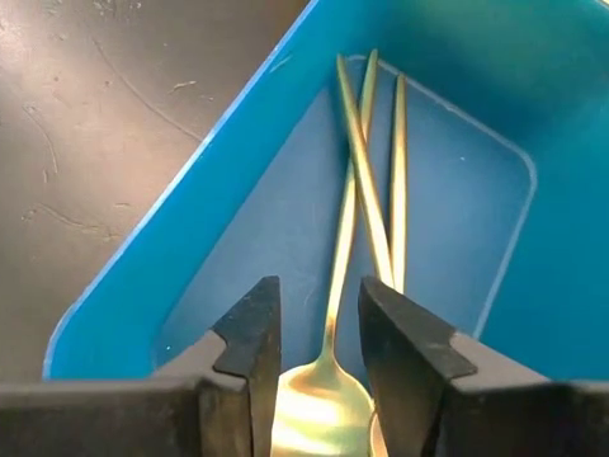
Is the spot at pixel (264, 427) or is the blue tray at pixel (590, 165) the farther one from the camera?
The blue tray at pixel (590, 165).
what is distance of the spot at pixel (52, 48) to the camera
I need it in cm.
17 centimeters.
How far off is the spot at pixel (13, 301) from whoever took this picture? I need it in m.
0.14 meters.
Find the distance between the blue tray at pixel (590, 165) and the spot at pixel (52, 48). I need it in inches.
9 inches.
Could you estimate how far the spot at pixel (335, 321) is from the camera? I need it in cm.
16 centimeters.
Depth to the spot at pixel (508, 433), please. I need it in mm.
48 millimeters.
